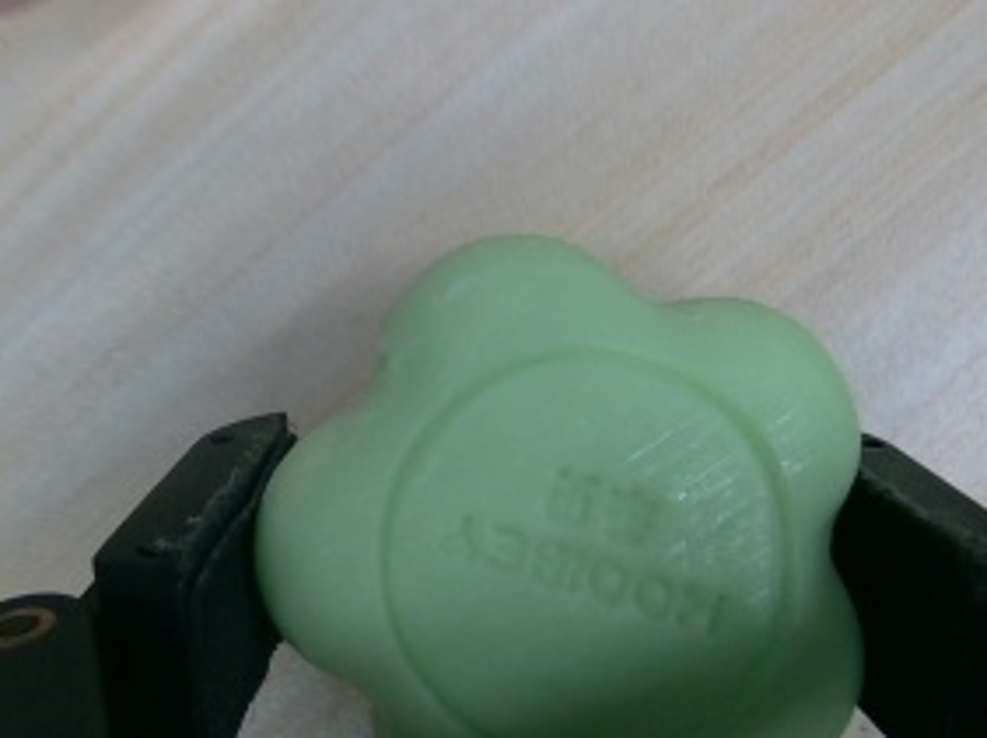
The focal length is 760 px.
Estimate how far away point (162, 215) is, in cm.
11.5
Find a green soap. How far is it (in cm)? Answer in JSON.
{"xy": [544, 533], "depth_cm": 7.0}
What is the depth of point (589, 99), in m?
0.115
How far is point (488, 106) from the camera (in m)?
0.115
